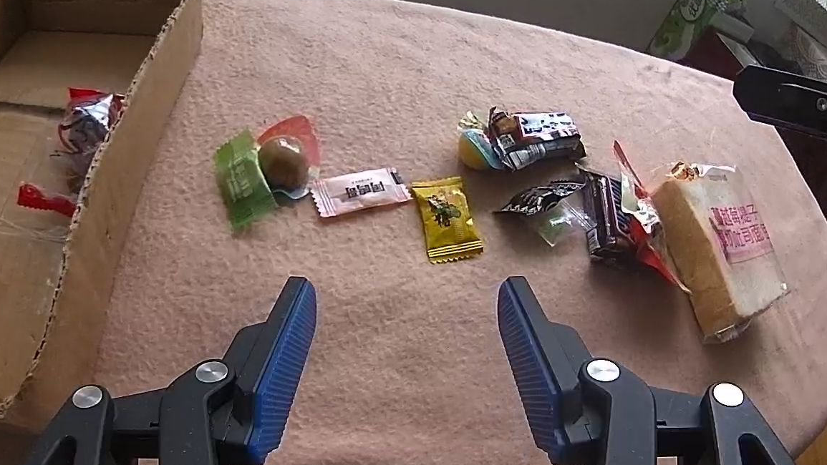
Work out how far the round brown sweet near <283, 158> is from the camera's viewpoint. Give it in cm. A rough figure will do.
20
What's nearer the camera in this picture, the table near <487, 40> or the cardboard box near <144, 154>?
cardboard box
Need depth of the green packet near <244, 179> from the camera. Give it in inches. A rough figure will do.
8
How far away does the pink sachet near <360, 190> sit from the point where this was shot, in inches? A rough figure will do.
8
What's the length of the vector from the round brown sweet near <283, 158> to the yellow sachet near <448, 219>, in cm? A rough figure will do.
8
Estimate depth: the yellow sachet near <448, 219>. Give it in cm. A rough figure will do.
21
